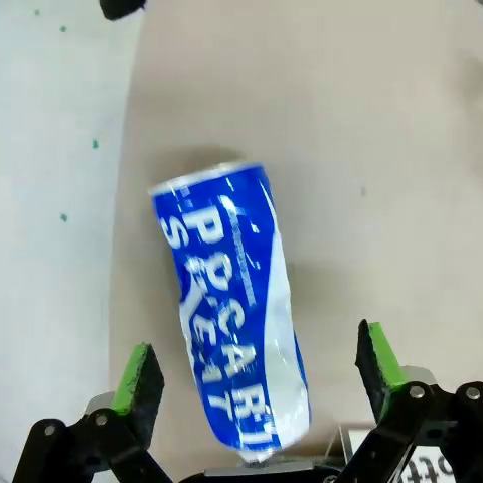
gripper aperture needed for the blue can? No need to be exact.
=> about 49 mm
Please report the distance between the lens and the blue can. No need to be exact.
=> about 140 mm
